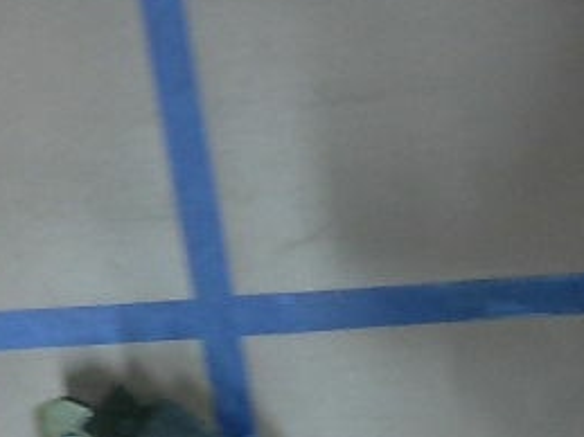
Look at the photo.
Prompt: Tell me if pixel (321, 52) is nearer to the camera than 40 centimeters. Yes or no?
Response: yes

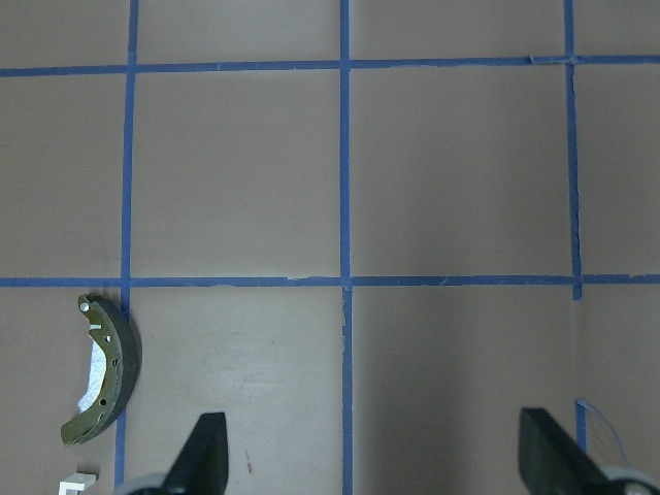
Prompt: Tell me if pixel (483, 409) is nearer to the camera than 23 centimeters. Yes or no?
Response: no

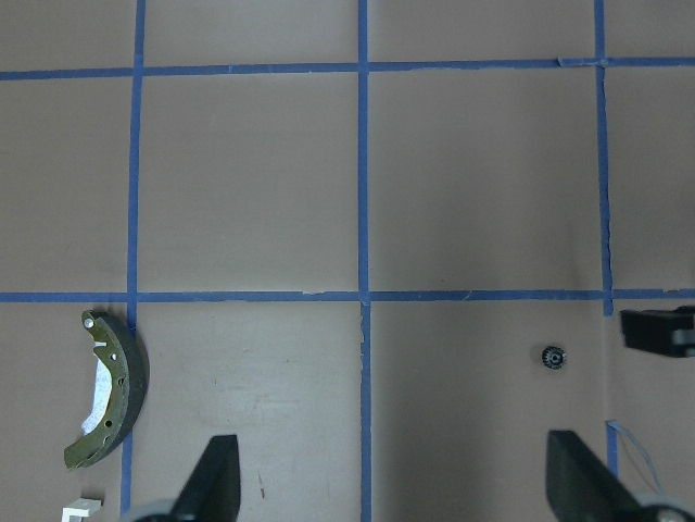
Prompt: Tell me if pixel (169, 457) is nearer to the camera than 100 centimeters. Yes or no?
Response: yes

